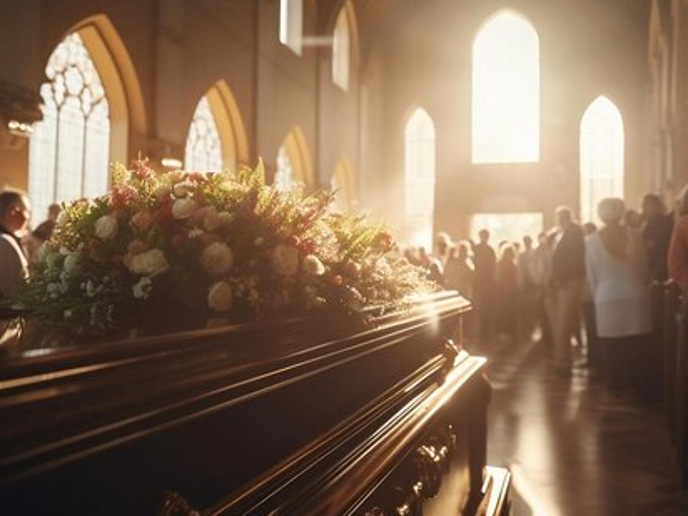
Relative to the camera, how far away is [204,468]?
3.33 ft

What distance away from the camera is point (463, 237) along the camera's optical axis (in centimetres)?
2062

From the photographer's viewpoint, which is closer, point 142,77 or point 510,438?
point 510,438

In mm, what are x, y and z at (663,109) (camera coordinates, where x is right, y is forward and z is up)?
(5839, 14997, 2717)

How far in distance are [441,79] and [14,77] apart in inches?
575

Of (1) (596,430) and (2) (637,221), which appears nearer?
(1) (596,430)

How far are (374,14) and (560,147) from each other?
551cm

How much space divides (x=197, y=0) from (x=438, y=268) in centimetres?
512

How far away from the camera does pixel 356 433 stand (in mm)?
1488

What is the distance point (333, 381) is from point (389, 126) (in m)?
19.7

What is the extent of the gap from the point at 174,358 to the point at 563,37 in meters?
20.4

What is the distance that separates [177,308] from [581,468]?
10.9ft

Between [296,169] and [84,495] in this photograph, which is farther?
[296,169]

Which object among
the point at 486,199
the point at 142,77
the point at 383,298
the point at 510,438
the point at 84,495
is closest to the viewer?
the point at 84,495

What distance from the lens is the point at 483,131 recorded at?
2069 cm

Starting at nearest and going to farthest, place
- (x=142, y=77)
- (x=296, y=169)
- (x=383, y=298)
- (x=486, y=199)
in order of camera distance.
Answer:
(x=383, y=298) → (x=142, y=77) → (x=296, y=169) → (x=486, y=199)

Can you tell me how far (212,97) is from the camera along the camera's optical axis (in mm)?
12212

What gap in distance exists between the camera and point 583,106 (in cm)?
1974

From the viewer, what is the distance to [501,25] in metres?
20.5

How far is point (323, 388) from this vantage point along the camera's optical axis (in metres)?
1.48

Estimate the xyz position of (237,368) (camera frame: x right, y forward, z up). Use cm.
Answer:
(-14, 106, -14)

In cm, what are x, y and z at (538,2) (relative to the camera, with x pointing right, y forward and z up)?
(473, 1986, 621)

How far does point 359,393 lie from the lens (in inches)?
68.1
